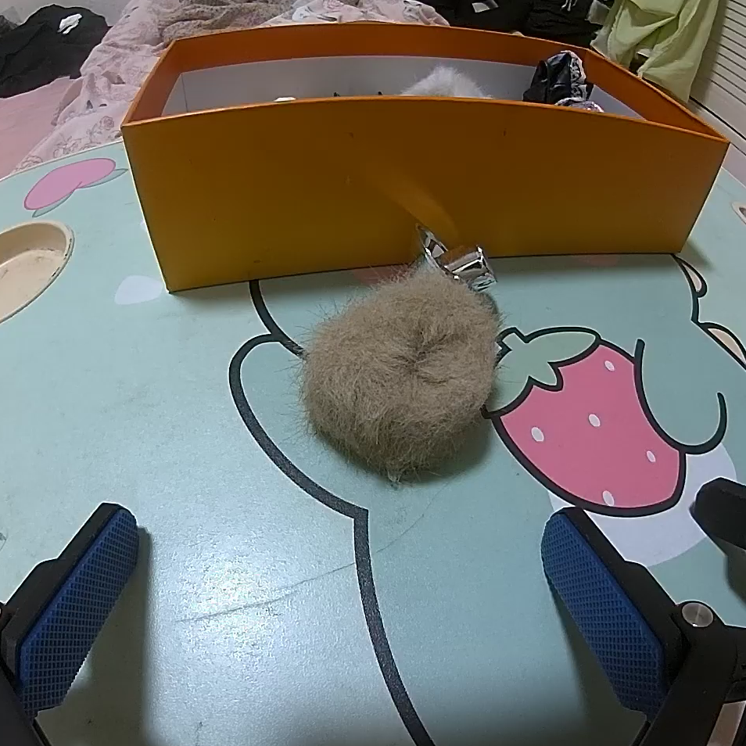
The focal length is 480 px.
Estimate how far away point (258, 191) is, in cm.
14.5
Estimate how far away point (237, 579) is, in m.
0.11
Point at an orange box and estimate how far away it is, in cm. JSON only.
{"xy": [252, 183], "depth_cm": 14.2}
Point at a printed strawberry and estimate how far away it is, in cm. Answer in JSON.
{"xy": [568, 412], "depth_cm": 14.0}
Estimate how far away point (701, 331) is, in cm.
16.4
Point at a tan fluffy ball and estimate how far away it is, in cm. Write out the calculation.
Position in the image: (399, 370)
Endpoints: (321, 323), (481, 411)
Apparent size = sqrt((481 - 321)^2 + (411 - 323)^2) = 183 px
True size: about 4.6 cm
Depth = focal length * true size / apparent size = 480 * 4.6 / 183 = 12.1 cm
